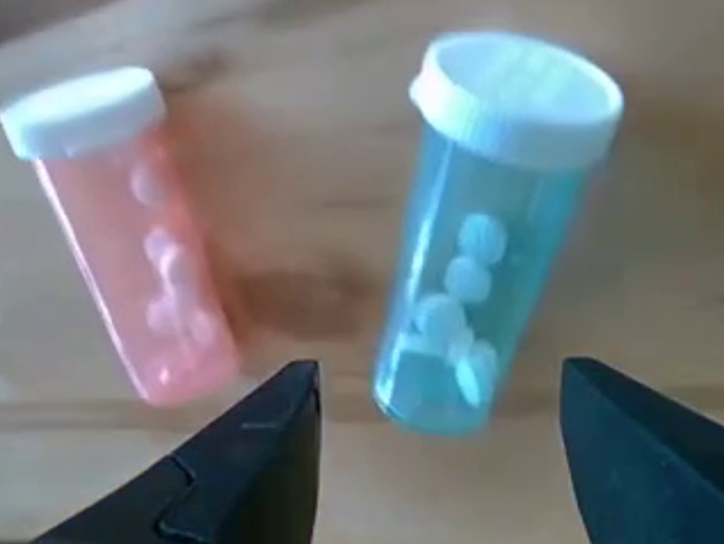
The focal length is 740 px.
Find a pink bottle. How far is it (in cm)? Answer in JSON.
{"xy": [124, 232], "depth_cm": 14.1}
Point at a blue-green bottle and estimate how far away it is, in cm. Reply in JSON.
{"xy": [480, 241], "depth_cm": 10.7}
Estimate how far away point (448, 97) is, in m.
0.09
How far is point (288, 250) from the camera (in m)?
0.14
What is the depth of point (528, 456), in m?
0.15
